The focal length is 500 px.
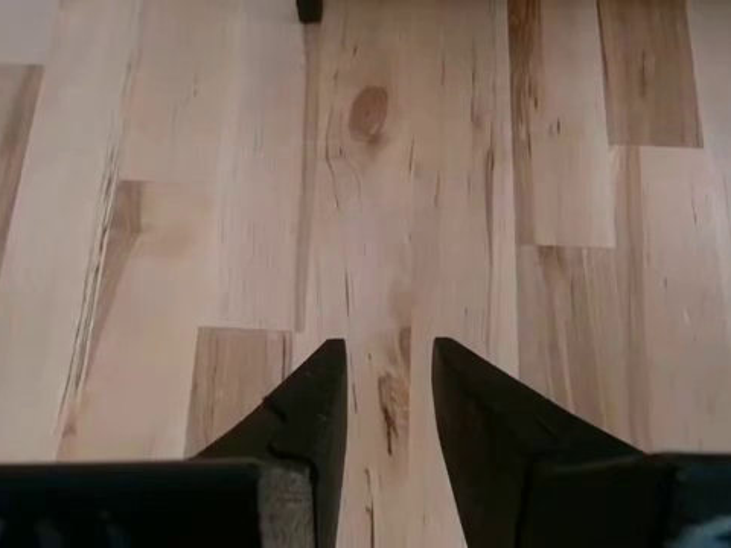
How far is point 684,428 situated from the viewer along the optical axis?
0.201m

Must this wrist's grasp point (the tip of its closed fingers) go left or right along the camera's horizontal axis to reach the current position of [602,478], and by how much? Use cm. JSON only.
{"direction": "right", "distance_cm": 1.6}

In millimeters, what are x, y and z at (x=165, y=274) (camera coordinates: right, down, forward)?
(-85, 0, 206)

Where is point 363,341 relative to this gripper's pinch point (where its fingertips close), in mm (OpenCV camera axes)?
(-8, 9, 94)

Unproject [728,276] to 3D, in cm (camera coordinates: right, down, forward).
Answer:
(15.6, 0.1, 21.7)

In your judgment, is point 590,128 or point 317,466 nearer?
point 317,466

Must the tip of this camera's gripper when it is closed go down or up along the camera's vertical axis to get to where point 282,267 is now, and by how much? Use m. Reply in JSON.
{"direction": "up", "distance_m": 0.022}

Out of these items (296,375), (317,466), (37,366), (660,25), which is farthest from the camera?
(660,25)

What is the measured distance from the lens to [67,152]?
217mm

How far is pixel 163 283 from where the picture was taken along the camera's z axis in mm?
205

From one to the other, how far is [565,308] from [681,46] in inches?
5.77

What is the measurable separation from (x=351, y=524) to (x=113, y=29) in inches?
9.75

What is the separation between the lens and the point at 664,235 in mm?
220

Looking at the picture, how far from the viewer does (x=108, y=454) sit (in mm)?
189

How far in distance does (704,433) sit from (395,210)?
0.154m

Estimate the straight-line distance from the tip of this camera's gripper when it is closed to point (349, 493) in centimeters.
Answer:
10.5

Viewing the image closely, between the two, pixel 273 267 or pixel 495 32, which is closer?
pixel 273 267

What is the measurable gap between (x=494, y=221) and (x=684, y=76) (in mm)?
121

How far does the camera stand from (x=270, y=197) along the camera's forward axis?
0.216 m

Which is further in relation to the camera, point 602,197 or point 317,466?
point 602,197

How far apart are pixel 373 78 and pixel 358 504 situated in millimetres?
186

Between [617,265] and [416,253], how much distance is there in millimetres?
87

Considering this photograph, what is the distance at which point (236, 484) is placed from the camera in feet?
0.113

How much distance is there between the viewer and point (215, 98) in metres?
0.227

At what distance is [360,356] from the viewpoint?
202 mm

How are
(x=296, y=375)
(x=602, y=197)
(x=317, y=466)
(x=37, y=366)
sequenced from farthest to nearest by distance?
(x=602, y=197) → (x=37, y=366) → (x=296, y=375) → (x=317, y=466)

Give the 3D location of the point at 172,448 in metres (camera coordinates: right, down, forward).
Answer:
(-0.076, 0.069, 0.191)
